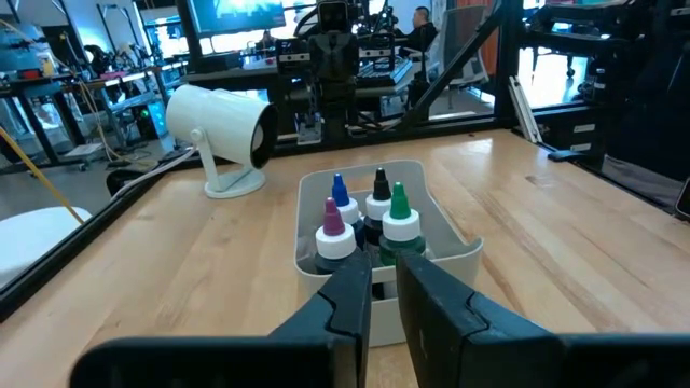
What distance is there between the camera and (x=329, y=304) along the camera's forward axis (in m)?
0.07

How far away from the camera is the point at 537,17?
812 millimetres

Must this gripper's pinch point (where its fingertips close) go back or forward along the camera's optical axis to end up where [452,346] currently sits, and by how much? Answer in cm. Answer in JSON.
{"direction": "back", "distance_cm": 4.5}

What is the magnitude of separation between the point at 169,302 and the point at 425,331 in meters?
0.36

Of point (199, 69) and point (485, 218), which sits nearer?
point (485, 218)

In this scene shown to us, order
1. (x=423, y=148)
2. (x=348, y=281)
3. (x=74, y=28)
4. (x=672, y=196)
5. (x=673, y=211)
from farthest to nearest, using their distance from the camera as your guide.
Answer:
(x=74, y=28) > (x=423, y=148) > (x=672, y=196) > (x=673, y=211) > (x=348, y=281)

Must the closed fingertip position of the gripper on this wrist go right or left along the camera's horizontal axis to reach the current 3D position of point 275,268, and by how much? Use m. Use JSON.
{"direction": "left", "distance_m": 0.092}

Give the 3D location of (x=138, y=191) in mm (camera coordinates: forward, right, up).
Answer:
(646, -390, 12)

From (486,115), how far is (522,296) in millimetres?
570

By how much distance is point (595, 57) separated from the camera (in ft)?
2.52

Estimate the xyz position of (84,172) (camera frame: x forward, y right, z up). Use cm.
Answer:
(353.9, -269.5, 25.6)

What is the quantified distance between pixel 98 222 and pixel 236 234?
0.25 meters

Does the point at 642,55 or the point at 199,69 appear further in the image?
the point at 199,69

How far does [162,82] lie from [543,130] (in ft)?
14.75

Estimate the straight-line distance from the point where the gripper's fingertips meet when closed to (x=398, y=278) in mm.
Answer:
10

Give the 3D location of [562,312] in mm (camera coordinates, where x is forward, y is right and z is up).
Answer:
(295, 183, -97)

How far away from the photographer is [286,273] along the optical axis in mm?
386

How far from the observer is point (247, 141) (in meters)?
0.53

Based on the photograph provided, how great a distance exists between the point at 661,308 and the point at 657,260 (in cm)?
7.3

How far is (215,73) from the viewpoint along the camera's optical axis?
1219mm

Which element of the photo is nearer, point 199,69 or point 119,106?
point 199,69

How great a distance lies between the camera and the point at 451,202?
488 mm

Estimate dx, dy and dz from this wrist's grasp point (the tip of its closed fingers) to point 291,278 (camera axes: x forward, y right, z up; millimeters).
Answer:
(267, -71, -68)

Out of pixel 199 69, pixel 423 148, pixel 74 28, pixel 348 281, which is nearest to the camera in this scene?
pixel 348 281

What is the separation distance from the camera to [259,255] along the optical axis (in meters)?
0.42

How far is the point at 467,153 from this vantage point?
652 mm

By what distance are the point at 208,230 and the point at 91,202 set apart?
9.763 feet
